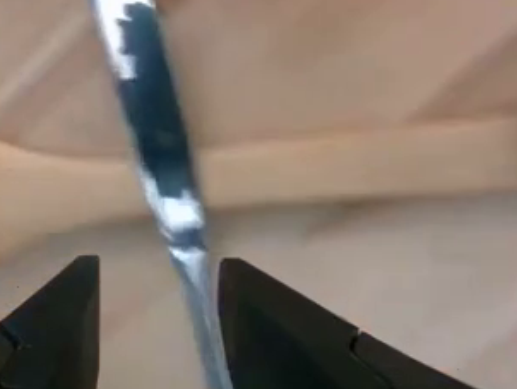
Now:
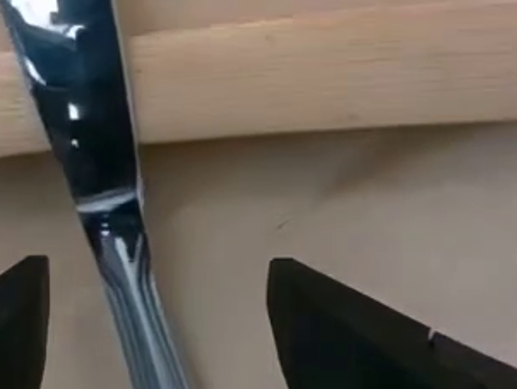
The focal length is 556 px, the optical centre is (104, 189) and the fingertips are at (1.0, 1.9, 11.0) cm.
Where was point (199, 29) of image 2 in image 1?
[235, 144]
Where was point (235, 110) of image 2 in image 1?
[255, 193]
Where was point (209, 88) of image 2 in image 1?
[240, 181]
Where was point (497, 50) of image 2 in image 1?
[396, 162]
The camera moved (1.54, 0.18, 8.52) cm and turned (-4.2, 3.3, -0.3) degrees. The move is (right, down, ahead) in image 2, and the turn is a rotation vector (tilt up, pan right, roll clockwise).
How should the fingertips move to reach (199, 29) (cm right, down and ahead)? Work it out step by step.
Match in image 1: (235, 144)
Lens distortion: small
Without the rotation = (235, 144) rotated by (4.2, -3.3, 0.3) degrees = (203, 104)
Parallax in y = 104 - 29 = 75 px
Pixels from centre = 104 - 189 = -85 px
Depth = (focal length × move down - pixels from centre × move ahead) / parallax = (556 × 0.18 - (-85) × 8.52) / 75 = (100.08 - (-724.2)) / 75 = 824.28 / 75 = 11.0 cm
Right of the camera = (x - centre x) × depth / focal length = (199 - 104) × 11.0 / 556 = 1.9 cm
Down from the camera = (y - centre y) × depth / focal length = (29 - 189) × 11.0 / 556 = -3.2 cm
From the fingertips = (right, down, depth) - fingertips = (1.9, -3.2, 11.0) - (1.0, 1.9, 11.0) = (0.9, -5.1, 0.0) cm
Between the fingers? no
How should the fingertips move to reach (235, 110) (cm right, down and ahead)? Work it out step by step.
Match in image 1: (255, 193)
Lens distortion: small
Without the rotation = (255, 193) rotated by (4.2, -3.3, 0.3) degrees = (221, 153)
Parallax in y = 153 - 110 = 43 px
Pixels from centre = 153 - 189 = -36 px
Depth = (focal length × move down - pixels from centre × move ahead) / parallax = (556 × 0.18 - (-36) × 8.52) / 43 = (100.08 - (-306.72)) / 43 = 406.8 / 43 = 9.5 cm
Right of the camera = (x - centre x) × depth / focal length = (235 - 104) × 9.5 / 556 = 2.2 cm
Down from the camera = (y - centre y) × depth / focal length = (110 - 189) × 9.5 / 556 = -1.3 cm
From the fingertips = (right, down, depth) - fingertips = (2.2, -1.3, 9.5) - (1.0, 1.9, 11.0) = (1.2, -3.2, -1.5) cm
Between the fingers? no
